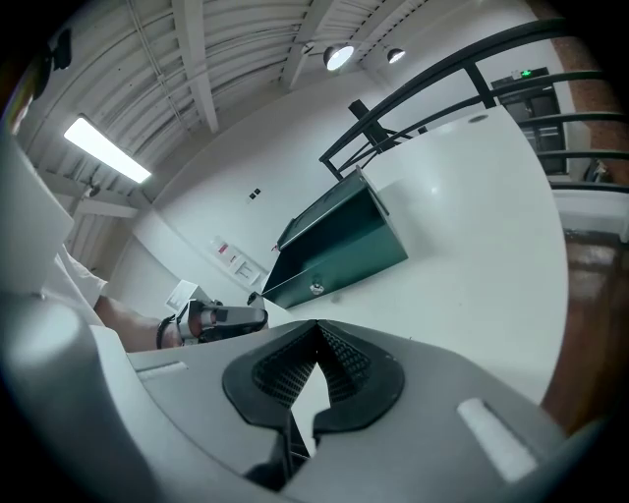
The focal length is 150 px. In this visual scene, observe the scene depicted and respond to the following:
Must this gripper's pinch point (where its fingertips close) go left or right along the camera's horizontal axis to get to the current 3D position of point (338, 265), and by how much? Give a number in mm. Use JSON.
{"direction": "right", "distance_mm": 34}

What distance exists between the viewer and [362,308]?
0.15 metres

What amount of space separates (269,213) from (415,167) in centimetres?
239.3

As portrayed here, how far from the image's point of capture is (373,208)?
0.759ft

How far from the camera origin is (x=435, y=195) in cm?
17.3

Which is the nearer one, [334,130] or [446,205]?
[446,205]

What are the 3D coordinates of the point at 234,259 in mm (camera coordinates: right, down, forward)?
(-1281, 158, 2190)

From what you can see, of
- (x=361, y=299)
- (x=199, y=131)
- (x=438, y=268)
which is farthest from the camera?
(x=199, y=131)

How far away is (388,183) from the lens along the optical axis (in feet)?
0.99

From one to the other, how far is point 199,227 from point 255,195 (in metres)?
1.10

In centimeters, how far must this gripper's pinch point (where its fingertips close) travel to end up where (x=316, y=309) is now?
10.3

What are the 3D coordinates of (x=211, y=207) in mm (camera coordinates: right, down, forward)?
(-1727, -707, 2147)

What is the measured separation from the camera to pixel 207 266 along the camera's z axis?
2110 mm

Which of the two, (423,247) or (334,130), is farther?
(334,130)

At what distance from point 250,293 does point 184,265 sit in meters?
1.23

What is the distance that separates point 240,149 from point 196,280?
2.39 m

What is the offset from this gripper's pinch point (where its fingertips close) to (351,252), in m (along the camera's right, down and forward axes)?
(0.046, -0.050, 0.048)

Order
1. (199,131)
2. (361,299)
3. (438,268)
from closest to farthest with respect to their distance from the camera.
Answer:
1. (438,268)
2. (361,299)
3. (199,131)

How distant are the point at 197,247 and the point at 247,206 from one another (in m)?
1.08

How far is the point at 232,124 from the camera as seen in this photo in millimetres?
2100

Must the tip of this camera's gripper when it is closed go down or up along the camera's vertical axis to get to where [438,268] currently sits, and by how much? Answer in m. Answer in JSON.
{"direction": "up", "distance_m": 0.035}

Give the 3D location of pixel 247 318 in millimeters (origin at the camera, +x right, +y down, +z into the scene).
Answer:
(-96, 98, 189)

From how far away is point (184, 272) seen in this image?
199.6cm

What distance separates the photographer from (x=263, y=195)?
7.754 feet

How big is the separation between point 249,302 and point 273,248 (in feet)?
3.12

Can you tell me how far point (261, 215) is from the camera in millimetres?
2371

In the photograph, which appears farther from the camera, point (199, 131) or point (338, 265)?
point (199, 131)
